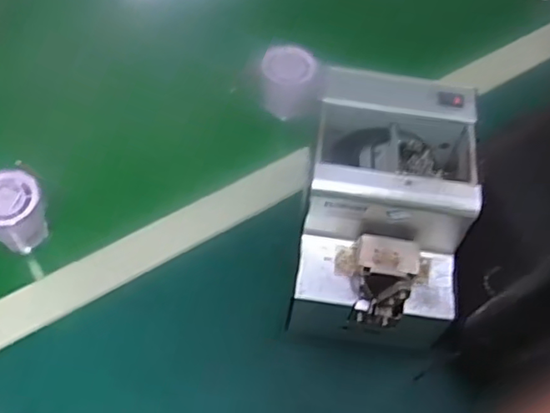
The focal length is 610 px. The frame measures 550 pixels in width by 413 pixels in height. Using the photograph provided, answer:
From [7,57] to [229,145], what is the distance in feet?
1.119

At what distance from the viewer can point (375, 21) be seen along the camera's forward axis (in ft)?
5.606

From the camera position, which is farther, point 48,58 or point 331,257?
point 48,58

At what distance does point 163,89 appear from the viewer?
947 millimetres

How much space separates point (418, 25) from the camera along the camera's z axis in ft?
5.365

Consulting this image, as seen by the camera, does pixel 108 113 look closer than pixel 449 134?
No

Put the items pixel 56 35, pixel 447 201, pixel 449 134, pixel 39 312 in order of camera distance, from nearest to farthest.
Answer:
pixel 447 201
pixel 449 134
pixel 39 312
pixel 56 35

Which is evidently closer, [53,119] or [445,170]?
[445,170]

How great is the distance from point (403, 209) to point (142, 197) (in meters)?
0.611

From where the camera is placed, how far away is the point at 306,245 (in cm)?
47.6

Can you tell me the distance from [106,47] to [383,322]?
0.653 metres

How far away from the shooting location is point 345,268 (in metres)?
0.469

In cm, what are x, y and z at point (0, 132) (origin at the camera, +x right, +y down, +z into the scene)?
(-40.9, -11.0, 90.9)

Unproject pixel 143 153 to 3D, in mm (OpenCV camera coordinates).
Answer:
(-210, -84, 972)

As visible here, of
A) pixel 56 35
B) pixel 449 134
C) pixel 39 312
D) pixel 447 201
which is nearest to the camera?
pixel 447 201

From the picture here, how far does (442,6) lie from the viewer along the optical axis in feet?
5.223

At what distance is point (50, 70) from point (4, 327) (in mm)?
496

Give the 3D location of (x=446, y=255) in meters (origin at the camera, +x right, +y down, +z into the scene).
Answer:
(0.135, 0.039, 0.482)

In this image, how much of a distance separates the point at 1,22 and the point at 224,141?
1.160 feet

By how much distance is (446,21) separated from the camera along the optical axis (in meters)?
1.591

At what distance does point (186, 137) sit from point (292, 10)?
3.278ft

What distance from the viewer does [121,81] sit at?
948 mm

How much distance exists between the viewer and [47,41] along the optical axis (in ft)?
2.893
